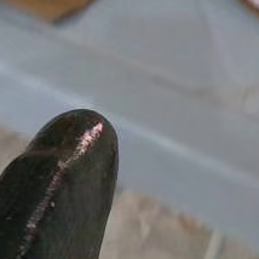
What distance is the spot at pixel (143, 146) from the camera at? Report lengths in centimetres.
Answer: 20.4 centimetres
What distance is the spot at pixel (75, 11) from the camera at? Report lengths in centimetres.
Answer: 26.9 centimetres
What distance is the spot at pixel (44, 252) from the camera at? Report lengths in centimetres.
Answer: 6.8 centimetres
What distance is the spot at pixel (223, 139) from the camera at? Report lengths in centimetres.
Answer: 19.7 centimetres
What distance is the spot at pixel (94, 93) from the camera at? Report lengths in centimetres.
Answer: 22.2 centimetres
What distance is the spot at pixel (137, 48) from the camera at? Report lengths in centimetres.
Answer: 24.5 centimetres
